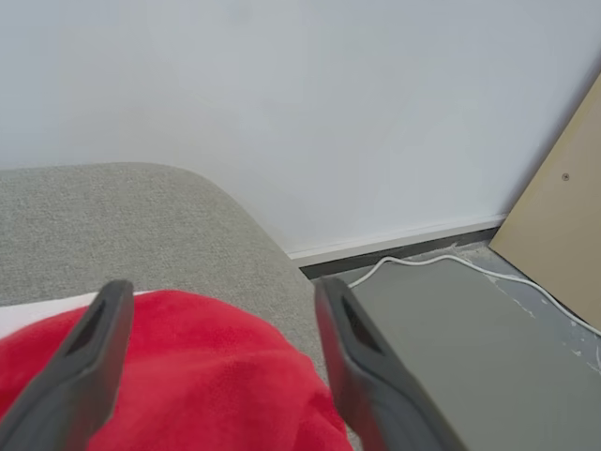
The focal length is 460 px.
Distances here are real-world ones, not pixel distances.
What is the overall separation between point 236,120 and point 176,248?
25.0 cm

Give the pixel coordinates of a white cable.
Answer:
[572,317]

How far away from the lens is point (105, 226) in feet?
0.958

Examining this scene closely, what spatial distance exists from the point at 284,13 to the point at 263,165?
16.9cm

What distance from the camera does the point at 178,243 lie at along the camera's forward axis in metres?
0.315

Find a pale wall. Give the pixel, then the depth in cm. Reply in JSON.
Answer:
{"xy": [107, 47], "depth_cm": 41.5}

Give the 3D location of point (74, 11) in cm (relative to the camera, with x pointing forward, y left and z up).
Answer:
(38.7, 19.1, 18.1)

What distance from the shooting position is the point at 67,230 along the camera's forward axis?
0.892ft

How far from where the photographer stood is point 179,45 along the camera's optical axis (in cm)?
44.6

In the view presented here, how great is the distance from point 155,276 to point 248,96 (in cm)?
29.6

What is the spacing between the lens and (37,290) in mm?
218

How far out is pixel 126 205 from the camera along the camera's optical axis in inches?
12.80

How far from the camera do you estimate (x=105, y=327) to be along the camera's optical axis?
0.089m

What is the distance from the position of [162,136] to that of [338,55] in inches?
8.50

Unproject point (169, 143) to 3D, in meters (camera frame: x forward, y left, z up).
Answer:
(0.494, 0.141, 0.088)

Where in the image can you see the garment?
[202,431]

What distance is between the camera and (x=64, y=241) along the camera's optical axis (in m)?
0.261
